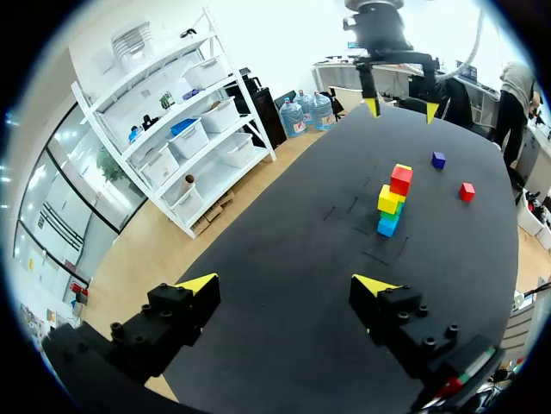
Q: So how far away from us is the point at 380,226 in this picture? Roughly is fine.
A: Around 284 mm
Q: Please tell me the depth of the point at 405,289 as seen from the camera. Roughly is fine.
A: Around 69 mm
Q: So how far away from us is the point at 274,228 in this picture? Roughly is fine.
A: Around 377 mm
